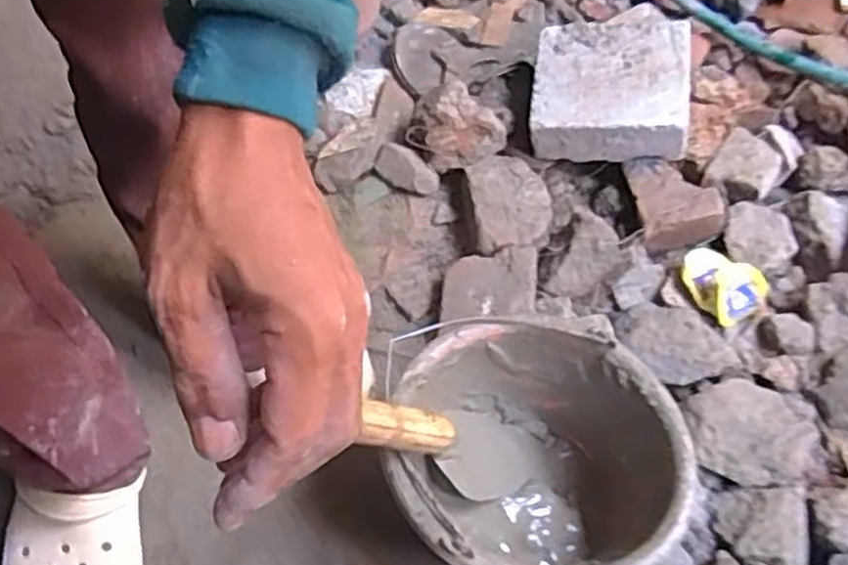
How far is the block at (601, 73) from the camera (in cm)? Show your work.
Endpoints: (532, 85), (691, 84)
Real size ≈ 19.8 cm
Size in the image = √((691 - 532)² + (85 - 84)²) = 159 px
Focal length ≈ 780 px
Distance = focal length × real size / size in the image = 780 × 19.8 / 159 = 97.1 cm
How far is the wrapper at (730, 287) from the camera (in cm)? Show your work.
Endpoints: (686, 253), (757, 311)
Real size ≈ 10.5 cm
Size in the image = √((757 - 686)² + (311 - 253)²) = 92 px
Distance = focal length × real size / size in the image = 780 × 10.5 / 92 = 89.0 cm
